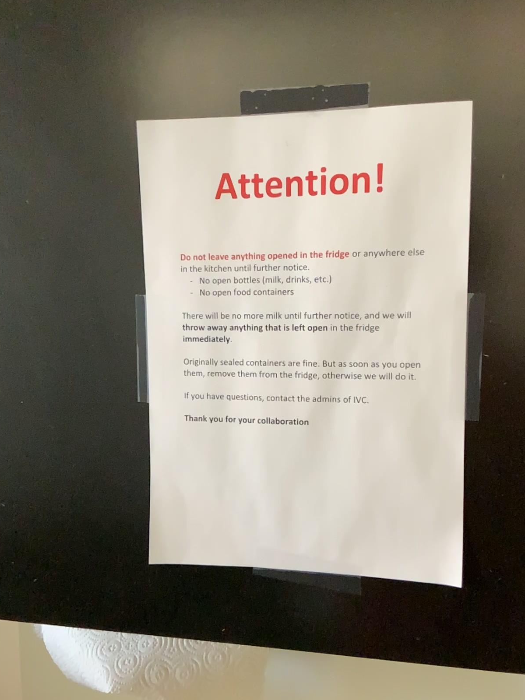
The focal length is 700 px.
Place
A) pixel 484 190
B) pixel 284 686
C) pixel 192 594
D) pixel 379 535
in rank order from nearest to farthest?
pixel 484 190 < pixel 379 535 < pixel 192 594 < pixel 284 686

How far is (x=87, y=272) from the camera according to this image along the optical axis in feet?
1.59

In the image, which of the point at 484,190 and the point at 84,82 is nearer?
the point at 484,190

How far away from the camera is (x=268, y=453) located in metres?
0.47

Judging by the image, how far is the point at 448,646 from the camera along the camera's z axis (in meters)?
0.45

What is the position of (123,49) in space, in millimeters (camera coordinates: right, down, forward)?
(-91, -196, 466)

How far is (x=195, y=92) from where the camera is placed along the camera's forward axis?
46 cm

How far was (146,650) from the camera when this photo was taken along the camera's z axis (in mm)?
691

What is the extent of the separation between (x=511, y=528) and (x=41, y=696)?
761mm

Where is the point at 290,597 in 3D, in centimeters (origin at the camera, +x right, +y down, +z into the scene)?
(2, 17, 47)

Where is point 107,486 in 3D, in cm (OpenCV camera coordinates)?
(-11, 10, 50)

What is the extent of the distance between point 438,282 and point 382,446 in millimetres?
109

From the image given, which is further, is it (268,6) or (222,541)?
(222,541)

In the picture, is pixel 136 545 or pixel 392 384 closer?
pixel 392 384

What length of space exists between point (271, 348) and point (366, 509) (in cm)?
12

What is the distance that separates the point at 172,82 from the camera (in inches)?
18.2

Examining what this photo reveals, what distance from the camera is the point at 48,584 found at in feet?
1.70

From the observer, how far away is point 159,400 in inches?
18.8

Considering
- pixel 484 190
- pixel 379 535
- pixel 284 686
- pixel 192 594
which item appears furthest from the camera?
pixel 284 686

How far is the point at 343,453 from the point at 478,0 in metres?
0.28

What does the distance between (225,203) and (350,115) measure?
3.8 inches

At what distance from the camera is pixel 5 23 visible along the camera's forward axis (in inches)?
19.2

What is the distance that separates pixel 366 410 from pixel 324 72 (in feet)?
0.70
